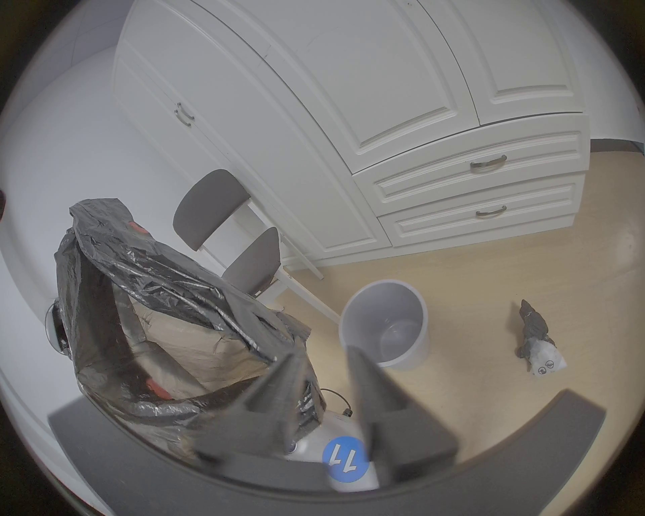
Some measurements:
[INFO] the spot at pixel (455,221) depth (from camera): 524 mm
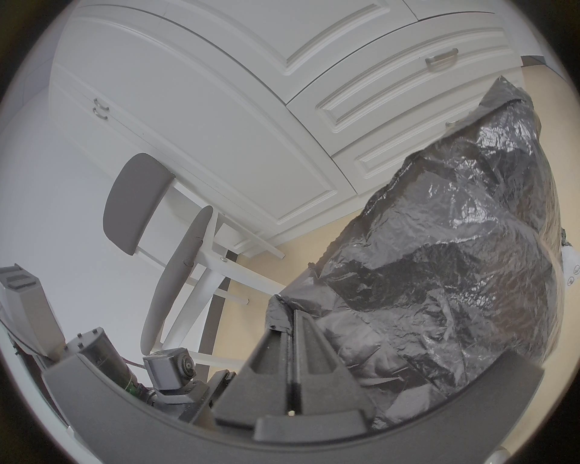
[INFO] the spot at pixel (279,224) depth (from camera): 701 mm
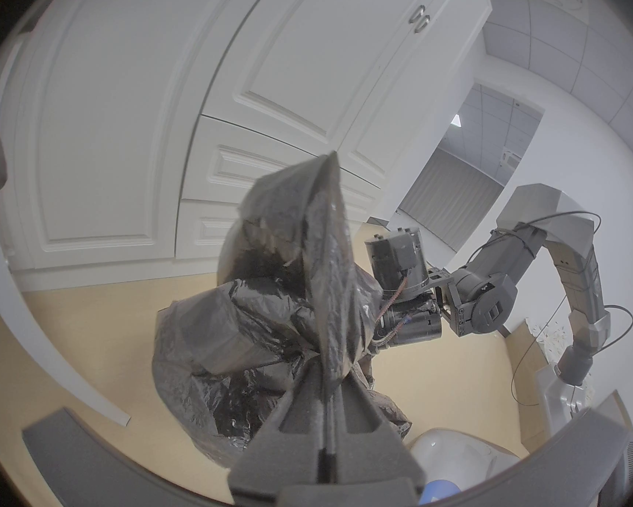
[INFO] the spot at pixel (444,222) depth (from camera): 4799 mm
